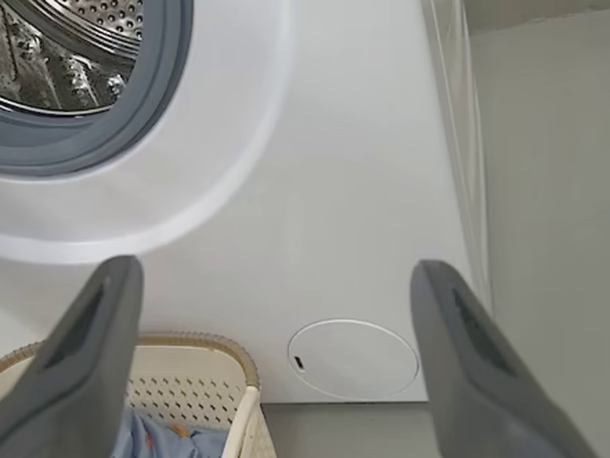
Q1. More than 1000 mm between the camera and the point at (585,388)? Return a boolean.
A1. false

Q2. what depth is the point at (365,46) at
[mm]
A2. 370 mm

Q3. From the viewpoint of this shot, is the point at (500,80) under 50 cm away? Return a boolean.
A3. false

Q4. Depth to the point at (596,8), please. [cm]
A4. 101.8 cm

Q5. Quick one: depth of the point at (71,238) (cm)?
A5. 54.0 cm

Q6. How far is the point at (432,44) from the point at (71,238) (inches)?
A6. 12.9 in

